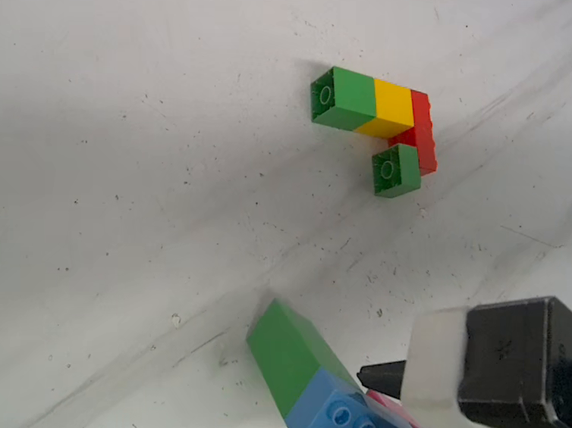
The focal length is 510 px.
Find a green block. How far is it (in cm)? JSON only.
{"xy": [344, 93], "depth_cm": 37.5}
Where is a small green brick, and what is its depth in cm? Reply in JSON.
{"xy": [394, 166], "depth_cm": 39.4}
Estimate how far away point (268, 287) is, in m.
0.342
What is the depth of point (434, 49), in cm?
49.1
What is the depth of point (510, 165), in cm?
50.2
